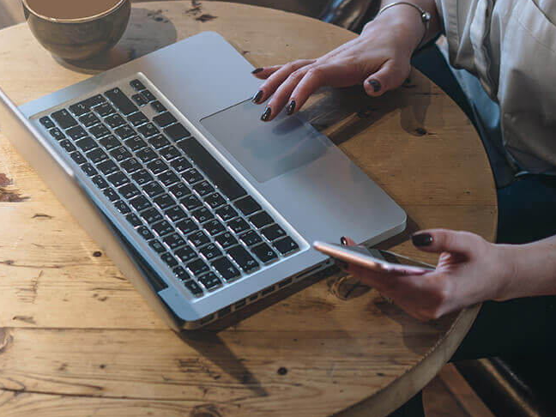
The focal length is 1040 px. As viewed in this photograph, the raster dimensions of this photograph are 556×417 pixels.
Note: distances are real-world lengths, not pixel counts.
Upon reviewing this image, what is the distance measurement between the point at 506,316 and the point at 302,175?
0.29 metres

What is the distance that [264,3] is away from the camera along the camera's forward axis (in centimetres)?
242

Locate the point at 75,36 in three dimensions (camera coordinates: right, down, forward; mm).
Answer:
(-228, -194, 1161)

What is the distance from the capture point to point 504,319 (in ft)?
3.83

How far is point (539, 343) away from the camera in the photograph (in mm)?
1200

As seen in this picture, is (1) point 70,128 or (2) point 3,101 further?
(1) point 70,128

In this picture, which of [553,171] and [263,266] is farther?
[553,171]

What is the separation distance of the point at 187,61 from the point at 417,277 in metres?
0.44

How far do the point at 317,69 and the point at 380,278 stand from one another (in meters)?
0.32

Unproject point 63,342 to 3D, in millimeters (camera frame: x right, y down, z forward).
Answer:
(-194, 120, 951)

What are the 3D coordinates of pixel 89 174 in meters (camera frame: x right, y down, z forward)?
(-0.19, -0.04, 1.07)

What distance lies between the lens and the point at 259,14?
1312 mm

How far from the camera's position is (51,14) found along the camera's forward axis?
120 centimetres

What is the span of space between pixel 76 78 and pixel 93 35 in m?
0.06

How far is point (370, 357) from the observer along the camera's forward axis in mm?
938

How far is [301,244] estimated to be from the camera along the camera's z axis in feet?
3.29

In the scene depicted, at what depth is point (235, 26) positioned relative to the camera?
1.29 meters

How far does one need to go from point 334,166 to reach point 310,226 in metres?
0.09

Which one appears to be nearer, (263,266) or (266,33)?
(263,266)

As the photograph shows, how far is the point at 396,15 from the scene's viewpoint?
51.0 inches

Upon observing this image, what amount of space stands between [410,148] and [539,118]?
0.21 m
